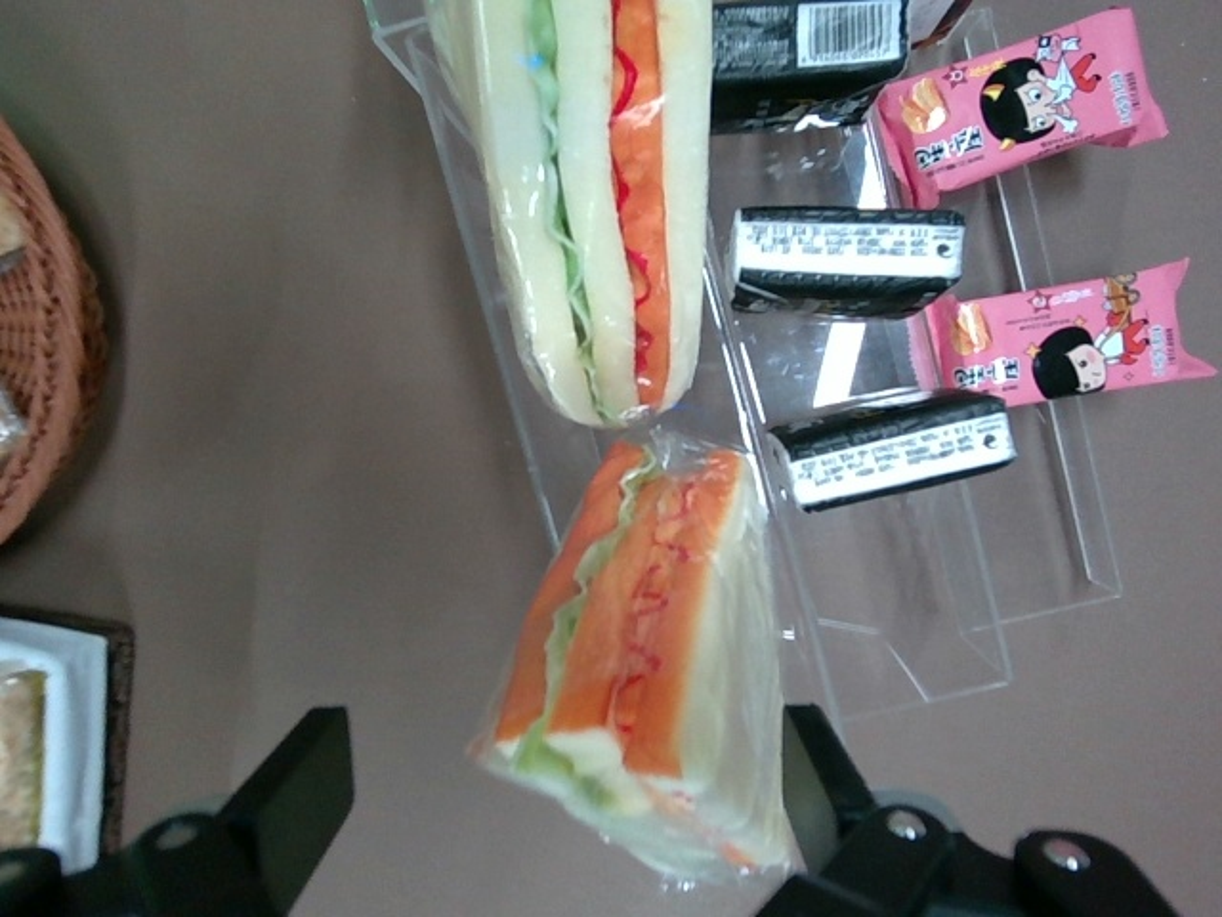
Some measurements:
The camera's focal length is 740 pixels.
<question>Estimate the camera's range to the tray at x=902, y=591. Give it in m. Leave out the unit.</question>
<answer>0.392</answer>
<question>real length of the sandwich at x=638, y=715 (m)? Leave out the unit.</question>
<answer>0.114</answer>
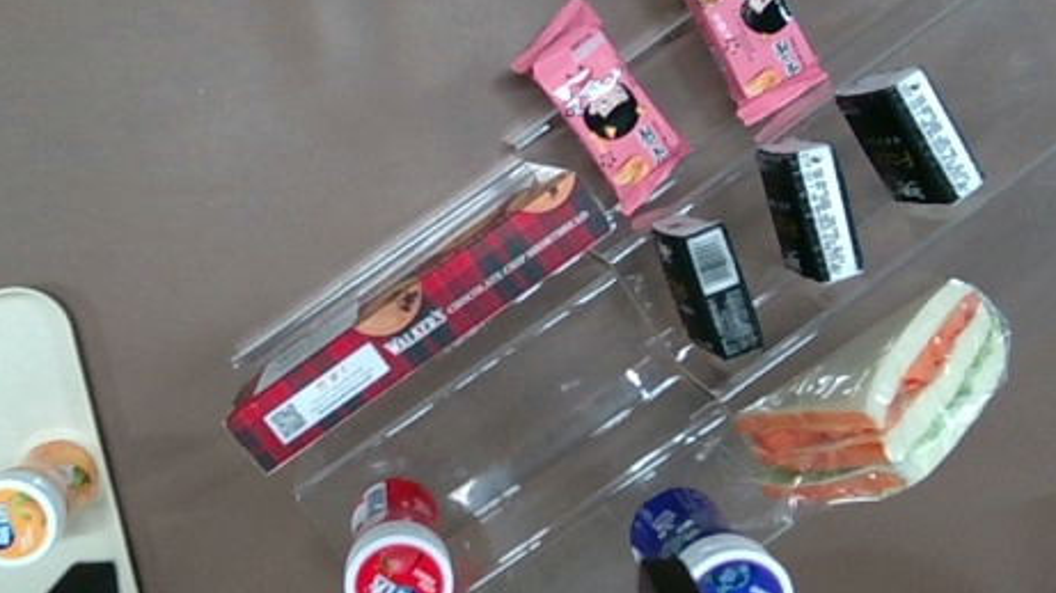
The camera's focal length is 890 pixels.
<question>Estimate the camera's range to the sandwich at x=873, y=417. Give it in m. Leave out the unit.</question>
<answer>0.360</answer>
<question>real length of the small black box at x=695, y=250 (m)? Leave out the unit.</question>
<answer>0.078</answer>
